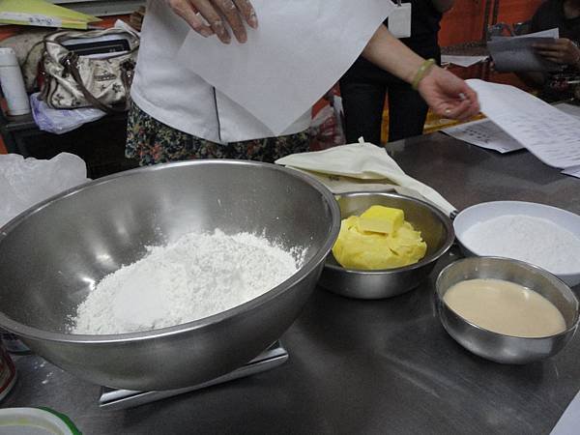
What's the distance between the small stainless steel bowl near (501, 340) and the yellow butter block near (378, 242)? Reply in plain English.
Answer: Measured in 3D, the distance from the small stainless steel bowl near (501, 340) to the yellow butter block near (378, 242) is 0.203 metres.
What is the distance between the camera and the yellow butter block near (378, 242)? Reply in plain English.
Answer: The yellow butter block near (378, 242) appears at a camera distance of 0.779 metres.
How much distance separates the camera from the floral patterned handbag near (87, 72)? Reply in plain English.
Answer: In this image, the depth of the floral patterned handbag near (87, 72) is roughly 1.765 metres.
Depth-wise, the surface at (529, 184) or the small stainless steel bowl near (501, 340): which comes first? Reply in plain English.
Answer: Measured from the camera, the closer of the surface at (529, 184) and the small stainless steel bowl near (501, 340) is the small stainless steel bowl near (501, 340).
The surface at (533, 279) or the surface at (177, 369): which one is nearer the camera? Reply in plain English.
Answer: Weighing the surface at (533, 279) against the surface at (177, 369) for camera distance, the nearer is the surface at (177, 369).
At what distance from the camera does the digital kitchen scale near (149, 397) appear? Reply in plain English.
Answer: The digital kitchen scale near (149, 397) has a depth from the camera of 0.648 metres.
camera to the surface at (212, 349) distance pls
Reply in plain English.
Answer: The photo places the surface at (212, 349) at a depth of 0.557 metres.
